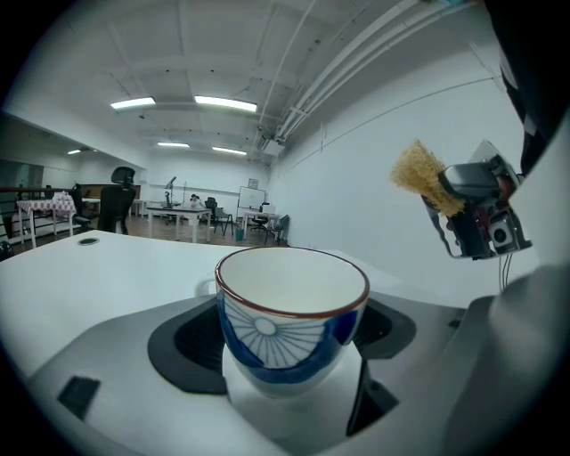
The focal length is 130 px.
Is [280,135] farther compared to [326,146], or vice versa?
[280,135]

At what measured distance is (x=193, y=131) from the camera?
3.736 m

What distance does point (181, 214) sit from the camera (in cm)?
165.4

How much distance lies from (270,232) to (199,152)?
4589mm

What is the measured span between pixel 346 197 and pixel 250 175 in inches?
197.78

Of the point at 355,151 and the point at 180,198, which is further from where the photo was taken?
the point at 180,198

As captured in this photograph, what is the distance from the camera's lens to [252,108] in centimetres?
207.7

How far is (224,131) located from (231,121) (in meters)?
0.662

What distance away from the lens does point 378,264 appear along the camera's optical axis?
1182 mm

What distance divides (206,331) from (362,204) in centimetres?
169.6

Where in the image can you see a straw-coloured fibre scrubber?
(415, 172)

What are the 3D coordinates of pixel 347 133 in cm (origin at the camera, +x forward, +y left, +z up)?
(163.8, -88.6, 135.9)

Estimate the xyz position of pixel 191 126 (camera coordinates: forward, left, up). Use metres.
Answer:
(3.361, 3.250, 3.407)

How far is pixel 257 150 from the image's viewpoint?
481.5 centimetres

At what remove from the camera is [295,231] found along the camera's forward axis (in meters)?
3.062

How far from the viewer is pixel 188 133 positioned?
3725mm

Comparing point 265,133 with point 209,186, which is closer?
point 265,133

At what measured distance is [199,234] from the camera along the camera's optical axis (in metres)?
3.294
